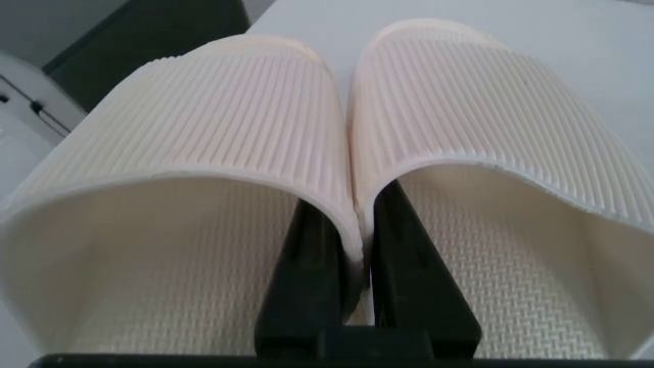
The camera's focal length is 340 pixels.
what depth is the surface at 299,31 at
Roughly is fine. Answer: The camera is 40cm from the surface at 299,31.
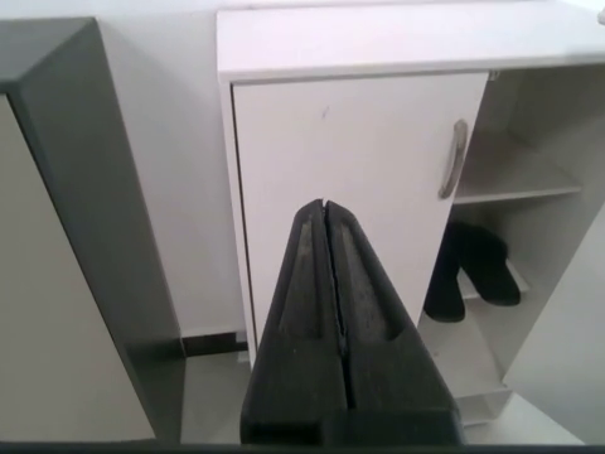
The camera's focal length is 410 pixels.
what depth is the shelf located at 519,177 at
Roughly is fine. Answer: The camera is 60cm from the shelf located at 519,177.
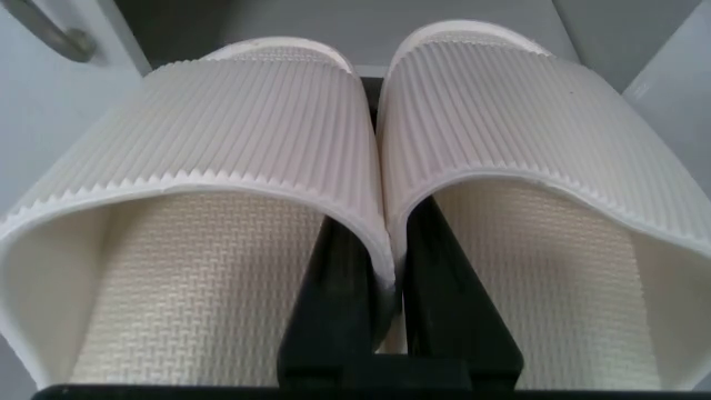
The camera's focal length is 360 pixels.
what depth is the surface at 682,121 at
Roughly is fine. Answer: The camera is 51cm from the surface at 682,121.
